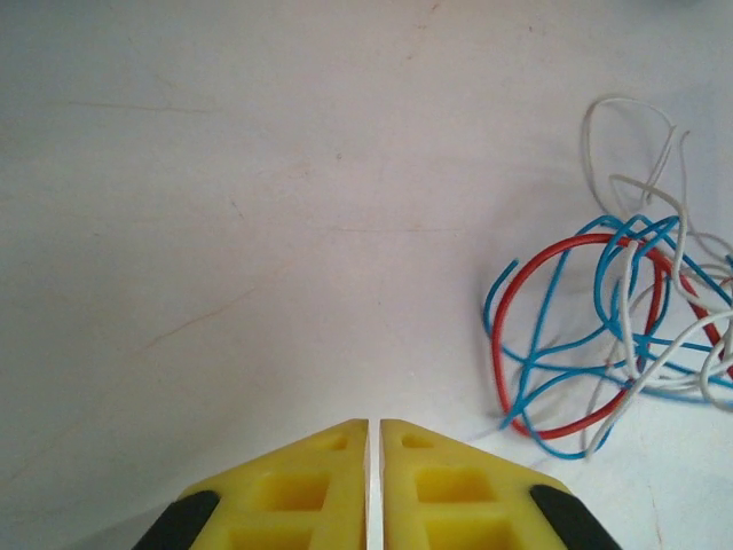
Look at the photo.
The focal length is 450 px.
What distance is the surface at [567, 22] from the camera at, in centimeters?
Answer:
18.1 cm.
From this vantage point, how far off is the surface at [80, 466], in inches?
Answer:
3.3 in.
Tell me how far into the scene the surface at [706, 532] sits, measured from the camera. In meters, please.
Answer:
0.247 m.
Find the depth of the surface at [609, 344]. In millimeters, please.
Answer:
195 mm.
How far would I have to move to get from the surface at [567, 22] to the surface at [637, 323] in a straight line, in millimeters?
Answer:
133 mm.
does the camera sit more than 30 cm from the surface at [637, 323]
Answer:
No.
